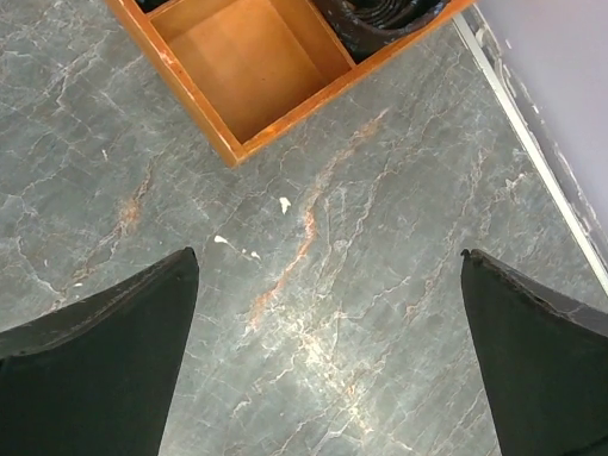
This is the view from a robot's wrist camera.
- Estimate the camera's range to the point at [421, 447]. (Unit: inches)
- 13.2 inches
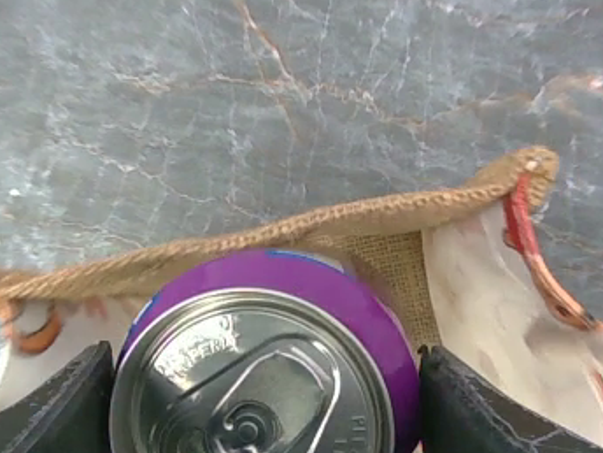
- Estimate the camera's range to the point at [53, 350]. (Unit: inches)
- 6.7 inches
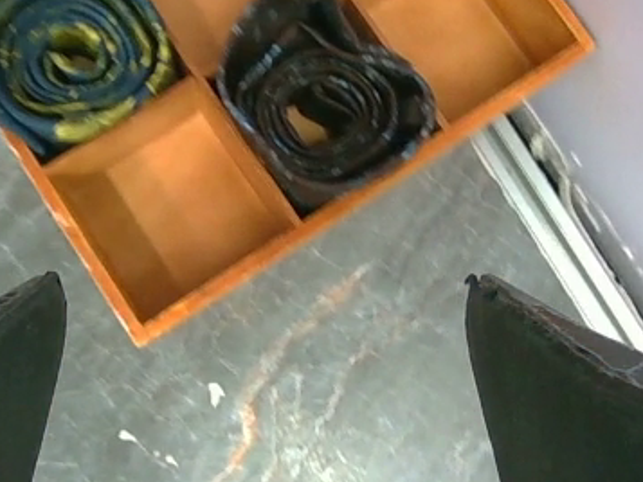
- Estimate the camera's range to the point at [598, 446]. (Unit: inches)
- 3.7 inches
